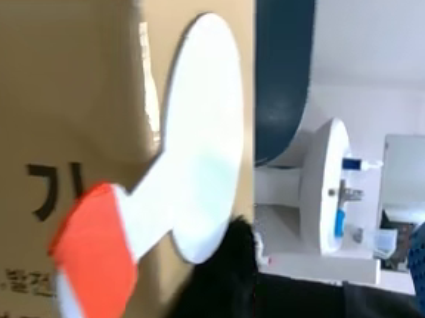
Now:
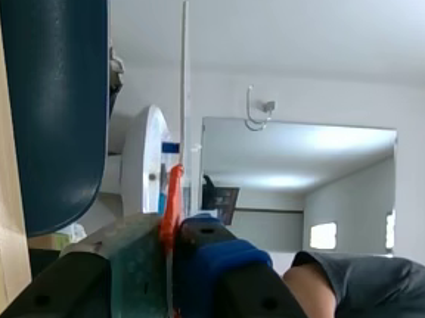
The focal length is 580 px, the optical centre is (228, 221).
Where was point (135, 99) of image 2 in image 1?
[317, 115]
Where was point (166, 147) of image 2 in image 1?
[346, 164]
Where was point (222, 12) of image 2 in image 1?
[413, 22]
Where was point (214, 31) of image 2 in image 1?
[404, 44]
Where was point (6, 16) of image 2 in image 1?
out of view
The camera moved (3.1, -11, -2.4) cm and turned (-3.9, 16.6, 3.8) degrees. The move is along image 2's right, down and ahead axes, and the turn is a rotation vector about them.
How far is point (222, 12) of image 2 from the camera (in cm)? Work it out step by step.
Same point in image 1: (413, 22)
Lens distortion: small
Corrected for the turn = (413, 22) rotated by (3.9, -16.6, -3.8) degrees = (227, -20)
Parallax in y = -20 - 12 = -32 px
Pixels from centre = -20 - 221 = -241 px
Depth = (focal length × move down - pixels from centre × move ahead) / parallax = (580 × (-11) - (-241) × (-2.4)) / (-32) = (-6380 - 578.4) / (-32) = -6958.4 / (-32) = 217.4 cm
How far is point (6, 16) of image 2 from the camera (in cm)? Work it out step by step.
Same point in image 1: out of view, so can't triangulate
Estimated depth ≈ 51.2 cm
